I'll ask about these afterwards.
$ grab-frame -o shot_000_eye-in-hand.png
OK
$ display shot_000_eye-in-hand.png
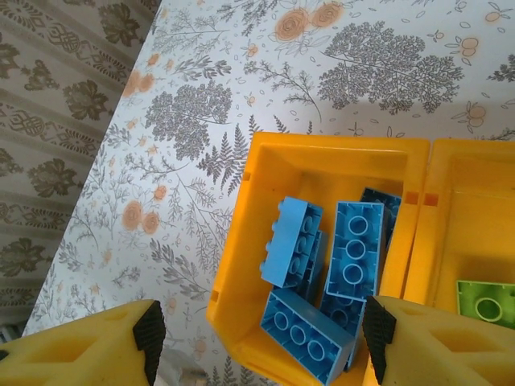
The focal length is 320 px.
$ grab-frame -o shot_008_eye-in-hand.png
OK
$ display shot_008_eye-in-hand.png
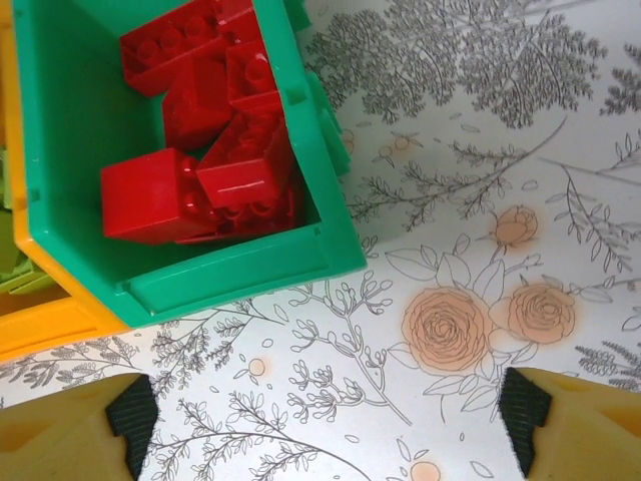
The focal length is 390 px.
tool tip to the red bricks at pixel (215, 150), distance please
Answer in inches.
about 4.7 inches
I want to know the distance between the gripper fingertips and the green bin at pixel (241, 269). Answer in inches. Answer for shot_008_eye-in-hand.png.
about 3.4 inches
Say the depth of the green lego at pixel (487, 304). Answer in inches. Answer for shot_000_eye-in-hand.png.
about 7.3 inches
